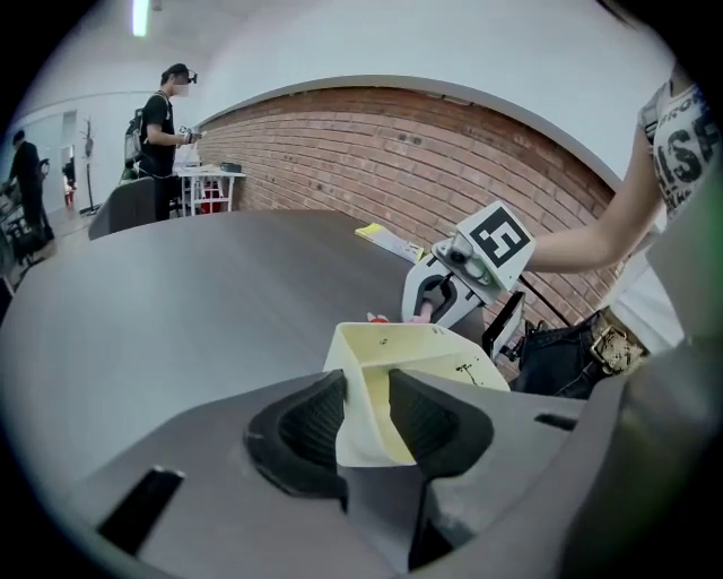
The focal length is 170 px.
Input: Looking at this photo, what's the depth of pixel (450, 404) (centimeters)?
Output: 6.5cm
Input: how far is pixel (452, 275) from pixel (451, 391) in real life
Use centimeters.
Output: 17.3cm
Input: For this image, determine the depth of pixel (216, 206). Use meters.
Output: 1.623m
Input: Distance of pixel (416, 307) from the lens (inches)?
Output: 8.4in
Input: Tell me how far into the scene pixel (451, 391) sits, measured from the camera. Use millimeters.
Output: 75mm
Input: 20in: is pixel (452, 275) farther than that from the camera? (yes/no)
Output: no
